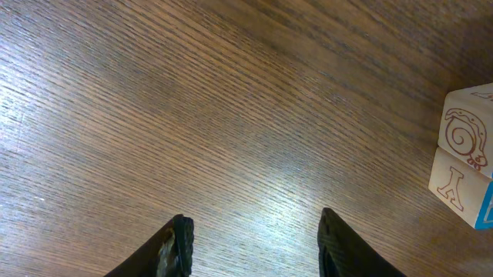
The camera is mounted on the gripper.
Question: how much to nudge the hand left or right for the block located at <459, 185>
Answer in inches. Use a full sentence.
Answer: Measured sideways from the fingers, the position of the block located at <459, 185> is 4.1 in to the right.

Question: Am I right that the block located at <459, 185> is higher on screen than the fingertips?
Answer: Yes.

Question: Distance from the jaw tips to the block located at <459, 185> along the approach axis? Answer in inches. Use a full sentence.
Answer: The forward offset of the block located at <459, 185> from the gripper's fingertips along the gripper's axis is 1.1 in.

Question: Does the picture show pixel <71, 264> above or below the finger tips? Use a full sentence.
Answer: Pixel <71, 264> appears below the finger tips in the picture.

